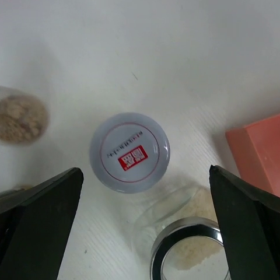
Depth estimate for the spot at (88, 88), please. 27.3 cm
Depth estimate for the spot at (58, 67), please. 27.7 cm
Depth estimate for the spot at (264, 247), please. 7.3 cm
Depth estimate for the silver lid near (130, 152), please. 17.3 cm
